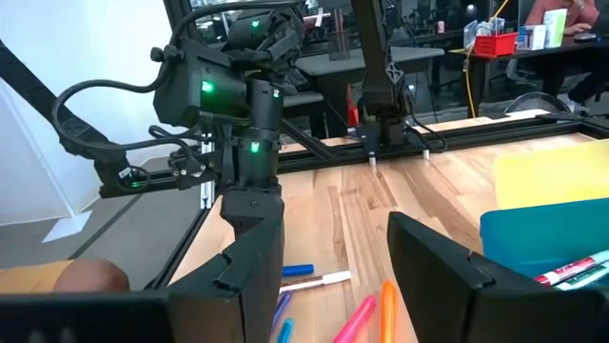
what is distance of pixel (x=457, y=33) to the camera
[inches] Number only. 118.3
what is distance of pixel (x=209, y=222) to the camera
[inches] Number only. 20.2
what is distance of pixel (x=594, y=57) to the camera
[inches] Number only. 93.0
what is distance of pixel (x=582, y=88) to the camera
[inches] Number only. 99.1
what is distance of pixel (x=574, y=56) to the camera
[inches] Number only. 96.1
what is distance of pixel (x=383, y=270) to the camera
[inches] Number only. 14.1
